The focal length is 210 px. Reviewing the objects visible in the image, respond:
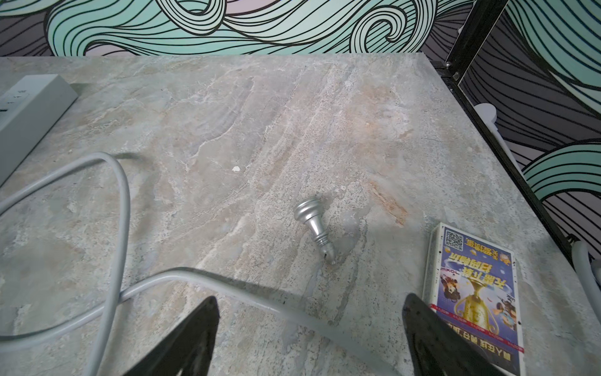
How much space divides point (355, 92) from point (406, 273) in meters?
0.251

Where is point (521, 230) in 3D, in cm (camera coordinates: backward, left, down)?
(-21.2, -21.8, 4.2)

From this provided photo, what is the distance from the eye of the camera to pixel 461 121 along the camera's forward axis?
0.997ft

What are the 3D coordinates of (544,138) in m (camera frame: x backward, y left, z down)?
(-0.266, -0.302, -0.056)

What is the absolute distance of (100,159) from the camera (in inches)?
9.08

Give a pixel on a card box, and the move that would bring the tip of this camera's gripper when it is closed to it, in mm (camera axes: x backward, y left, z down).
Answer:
(475, 293), offset (-67, -130, 27)

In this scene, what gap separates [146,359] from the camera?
6.4 cm

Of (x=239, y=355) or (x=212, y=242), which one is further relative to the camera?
(x=212, y=242)

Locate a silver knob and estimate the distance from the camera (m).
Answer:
[313,224], 0.193 m

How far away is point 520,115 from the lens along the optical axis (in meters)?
0.295

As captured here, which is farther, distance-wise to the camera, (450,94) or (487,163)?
(450,94)

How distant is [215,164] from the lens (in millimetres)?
239

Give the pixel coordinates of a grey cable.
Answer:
(227,290)

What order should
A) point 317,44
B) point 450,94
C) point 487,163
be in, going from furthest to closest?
1. point 317,44
2. point 450,94
3. point 487,163

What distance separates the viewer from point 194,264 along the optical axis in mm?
180

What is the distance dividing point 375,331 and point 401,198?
4.79 inches

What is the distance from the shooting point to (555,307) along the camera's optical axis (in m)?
0.173

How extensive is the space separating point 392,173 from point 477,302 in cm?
13.0

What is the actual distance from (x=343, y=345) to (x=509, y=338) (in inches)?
4.66

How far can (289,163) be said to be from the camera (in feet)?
0.801
